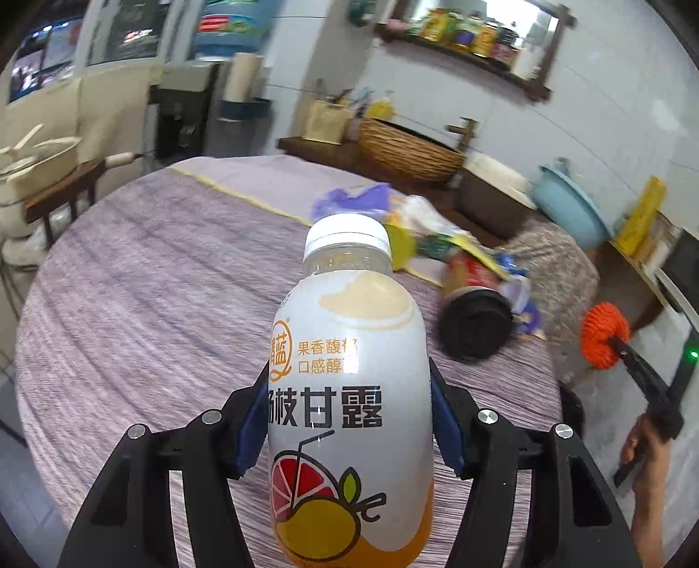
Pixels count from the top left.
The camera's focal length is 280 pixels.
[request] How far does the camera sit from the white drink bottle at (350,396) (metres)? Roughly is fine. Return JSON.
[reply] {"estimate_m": 0.07}
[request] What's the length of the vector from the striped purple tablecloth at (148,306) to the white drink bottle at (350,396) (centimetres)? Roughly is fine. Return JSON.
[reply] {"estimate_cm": 24}
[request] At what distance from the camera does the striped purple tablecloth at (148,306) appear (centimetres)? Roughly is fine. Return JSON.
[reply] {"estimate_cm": 22}
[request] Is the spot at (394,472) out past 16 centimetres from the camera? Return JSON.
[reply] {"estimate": false}
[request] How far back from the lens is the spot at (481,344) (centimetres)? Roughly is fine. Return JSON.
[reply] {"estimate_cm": 26}
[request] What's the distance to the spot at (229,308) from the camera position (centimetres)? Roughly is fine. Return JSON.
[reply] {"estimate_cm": 25}
